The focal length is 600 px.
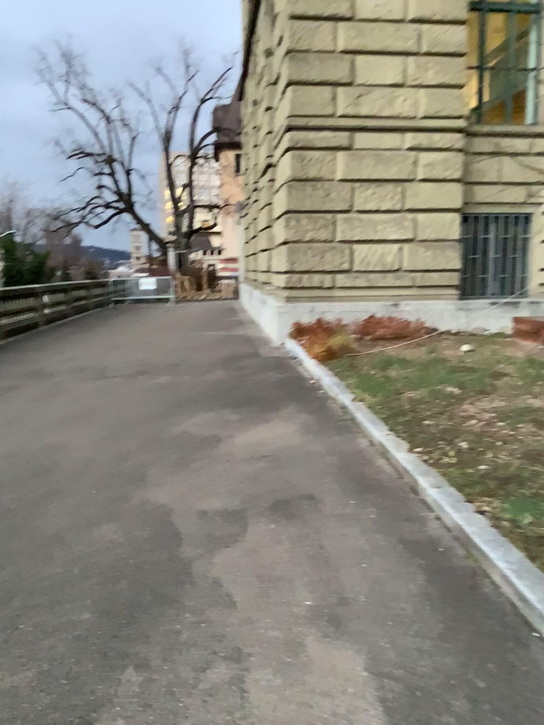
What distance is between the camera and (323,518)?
3.32 m

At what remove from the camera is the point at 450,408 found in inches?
194

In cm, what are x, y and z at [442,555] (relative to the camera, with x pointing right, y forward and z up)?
(83, 292, -98)

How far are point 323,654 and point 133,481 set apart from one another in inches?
79.5

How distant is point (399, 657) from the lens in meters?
2.19

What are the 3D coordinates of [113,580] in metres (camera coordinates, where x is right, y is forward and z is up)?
(-0.71, 2.71, -1.02)

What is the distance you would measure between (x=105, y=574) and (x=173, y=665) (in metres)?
0.73

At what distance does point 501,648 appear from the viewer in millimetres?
2230

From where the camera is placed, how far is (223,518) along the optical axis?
3.34m

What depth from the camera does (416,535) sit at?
3119 millimetres

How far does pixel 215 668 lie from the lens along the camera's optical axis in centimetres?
215

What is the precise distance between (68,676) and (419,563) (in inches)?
63.0

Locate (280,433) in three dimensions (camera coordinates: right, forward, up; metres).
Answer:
(0.08, 4.81, -0.63)

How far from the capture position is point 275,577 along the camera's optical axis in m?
2.72

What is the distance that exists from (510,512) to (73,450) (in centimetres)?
306

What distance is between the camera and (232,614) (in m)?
2.45
